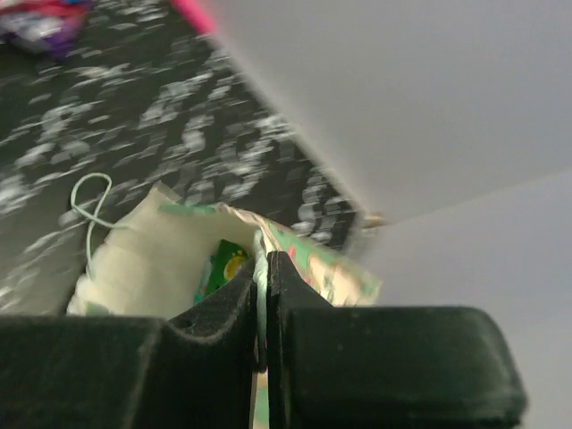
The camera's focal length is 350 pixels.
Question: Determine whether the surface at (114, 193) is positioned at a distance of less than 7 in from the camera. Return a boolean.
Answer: False

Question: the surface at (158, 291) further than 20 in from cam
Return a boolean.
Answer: False

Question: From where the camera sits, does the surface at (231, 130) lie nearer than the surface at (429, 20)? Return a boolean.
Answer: False

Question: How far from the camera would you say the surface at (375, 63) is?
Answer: 20.9 in, roughly.

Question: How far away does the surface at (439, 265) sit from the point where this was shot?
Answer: Depth: 20.9 in.

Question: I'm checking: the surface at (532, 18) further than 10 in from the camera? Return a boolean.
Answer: True

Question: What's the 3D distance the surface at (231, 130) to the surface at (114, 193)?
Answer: It comes to 8.5 in.

